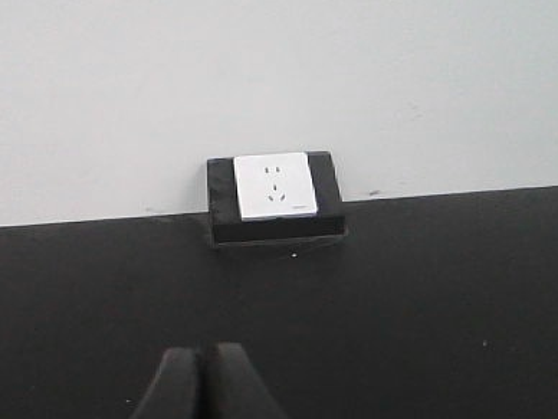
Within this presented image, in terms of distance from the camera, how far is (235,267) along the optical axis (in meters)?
0.72

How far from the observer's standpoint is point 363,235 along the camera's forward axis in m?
0.79

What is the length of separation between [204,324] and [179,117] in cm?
27.5

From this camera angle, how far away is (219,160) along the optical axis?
809 millimetres

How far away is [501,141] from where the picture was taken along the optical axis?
2.851ft

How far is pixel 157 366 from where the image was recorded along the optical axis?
1.867ft

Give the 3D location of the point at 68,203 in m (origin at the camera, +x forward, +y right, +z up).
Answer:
(0.820, -0.250, 0.007)

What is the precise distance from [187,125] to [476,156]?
0.34 m

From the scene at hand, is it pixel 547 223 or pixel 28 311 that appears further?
pixel 547 223

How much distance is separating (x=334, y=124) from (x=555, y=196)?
0.27 m

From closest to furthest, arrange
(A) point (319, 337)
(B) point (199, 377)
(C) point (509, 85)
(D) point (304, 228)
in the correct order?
1. (B) point (199, 377)
2. (A) point (319, 337)
3. (D) point (304, 228)
4. (C) point (509, 85)

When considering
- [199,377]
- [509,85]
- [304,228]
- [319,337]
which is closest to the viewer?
[199,377]

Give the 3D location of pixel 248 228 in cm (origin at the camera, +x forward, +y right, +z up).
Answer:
(76.4, -3.4, -2.0)

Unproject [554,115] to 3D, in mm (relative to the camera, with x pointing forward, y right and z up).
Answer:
(866, 316, 108)

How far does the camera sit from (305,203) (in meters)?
0.78

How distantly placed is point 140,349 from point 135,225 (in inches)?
9.88

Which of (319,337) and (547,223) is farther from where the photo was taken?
(547,223)

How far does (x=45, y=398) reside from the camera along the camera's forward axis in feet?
1.74

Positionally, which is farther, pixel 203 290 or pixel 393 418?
pixel 203 290

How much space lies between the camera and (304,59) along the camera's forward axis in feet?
2.60

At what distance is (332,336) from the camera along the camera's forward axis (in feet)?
2.00

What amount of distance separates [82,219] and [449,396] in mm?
480

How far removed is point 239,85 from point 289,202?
0.14 metres
